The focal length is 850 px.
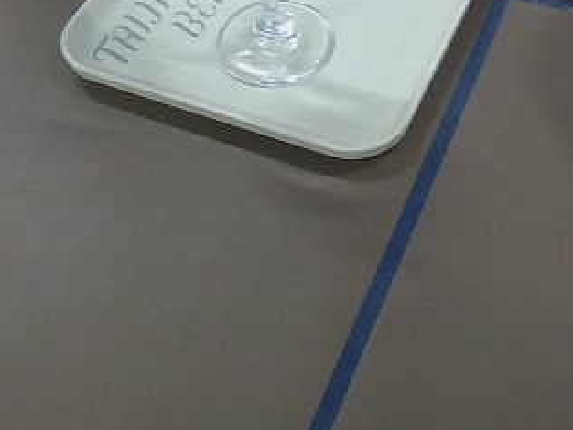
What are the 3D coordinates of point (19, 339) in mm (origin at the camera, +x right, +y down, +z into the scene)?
(-131, 62, 429)

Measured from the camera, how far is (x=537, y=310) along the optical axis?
0.407 metres

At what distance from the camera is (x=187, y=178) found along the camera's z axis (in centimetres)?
47.4

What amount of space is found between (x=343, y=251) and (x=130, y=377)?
0.122 meters

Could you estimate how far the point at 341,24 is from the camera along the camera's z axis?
52.7 centimetres

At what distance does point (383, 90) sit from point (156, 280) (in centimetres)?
17.0

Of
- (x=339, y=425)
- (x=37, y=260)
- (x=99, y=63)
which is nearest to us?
(x=339, y=425)

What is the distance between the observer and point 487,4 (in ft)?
1.726

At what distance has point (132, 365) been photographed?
16.30 inches

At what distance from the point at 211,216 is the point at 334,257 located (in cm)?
7.1

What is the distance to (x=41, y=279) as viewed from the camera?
44.7 cm

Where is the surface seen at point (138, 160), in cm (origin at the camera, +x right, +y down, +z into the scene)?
(-8.2, -3.1, 48.5)

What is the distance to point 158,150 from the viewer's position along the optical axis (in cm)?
48.7

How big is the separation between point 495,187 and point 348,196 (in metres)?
0.079

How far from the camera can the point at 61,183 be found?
48.1 centimetres

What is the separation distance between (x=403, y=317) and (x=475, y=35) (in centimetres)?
19.6

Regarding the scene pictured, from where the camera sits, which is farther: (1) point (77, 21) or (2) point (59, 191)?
(1) point (77, 21)

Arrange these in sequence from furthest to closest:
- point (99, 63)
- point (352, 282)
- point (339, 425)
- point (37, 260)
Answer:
point (99, 63) → point (37, 260) → point (352, 282) → point (339, 425)

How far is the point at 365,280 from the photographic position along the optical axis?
1.400 ft

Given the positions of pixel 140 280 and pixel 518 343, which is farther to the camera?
pixel 140 280

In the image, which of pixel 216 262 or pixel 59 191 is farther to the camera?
pixel 59 191

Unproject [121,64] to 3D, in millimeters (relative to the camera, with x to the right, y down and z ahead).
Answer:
(-99, -90, 525)

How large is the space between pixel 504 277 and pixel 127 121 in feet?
0.764
